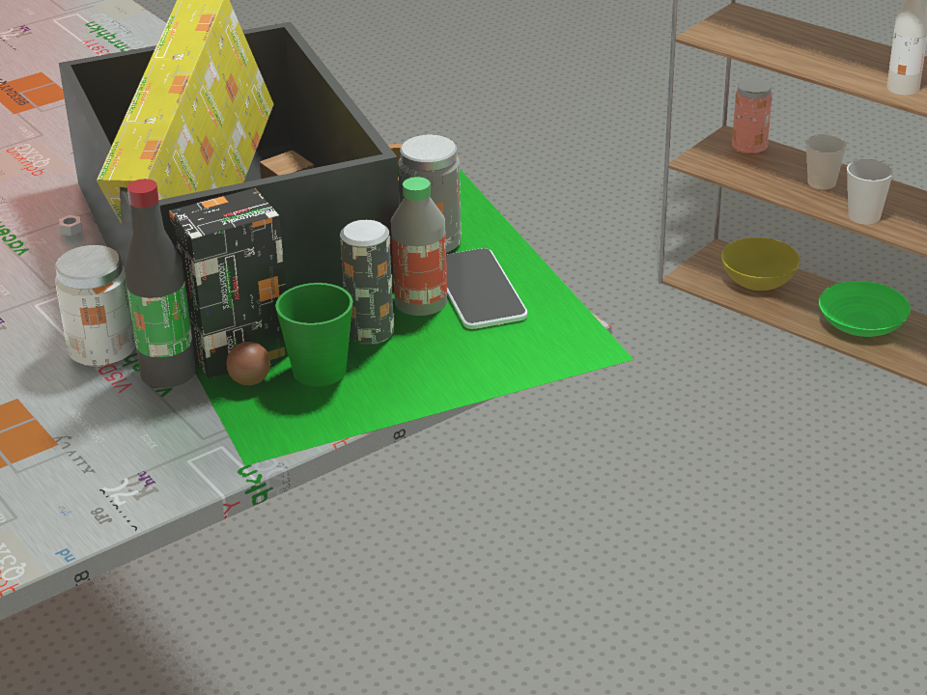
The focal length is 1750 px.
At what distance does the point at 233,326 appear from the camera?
6.142 feet

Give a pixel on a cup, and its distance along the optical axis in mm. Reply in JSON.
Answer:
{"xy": [316, 331], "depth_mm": 1823}

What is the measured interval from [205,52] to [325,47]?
287.4 centimetres

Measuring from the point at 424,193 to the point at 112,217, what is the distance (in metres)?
0.37

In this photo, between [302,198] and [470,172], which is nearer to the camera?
[302,198]

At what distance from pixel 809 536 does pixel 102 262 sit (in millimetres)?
1639

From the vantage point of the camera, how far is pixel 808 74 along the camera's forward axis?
3.33 m

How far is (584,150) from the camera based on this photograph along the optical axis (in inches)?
169.64

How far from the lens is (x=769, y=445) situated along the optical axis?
130.66 inches

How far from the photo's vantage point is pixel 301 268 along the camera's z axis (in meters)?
1.97

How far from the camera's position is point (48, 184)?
7.407ft

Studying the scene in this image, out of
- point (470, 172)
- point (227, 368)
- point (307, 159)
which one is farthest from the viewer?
point (470, 172)

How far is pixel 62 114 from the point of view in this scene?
2423 millimetres

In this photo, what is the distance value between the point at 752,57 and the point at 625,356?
1636mm

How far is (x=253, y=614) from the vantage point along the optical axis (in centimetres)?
296.2

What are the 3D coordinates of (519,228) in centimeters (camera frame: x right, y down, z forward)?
(12.9, -27.3, 400.3)

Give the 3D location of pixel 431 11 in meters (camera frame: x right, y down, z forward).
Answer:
(-0.093, -0.966, 5.021)
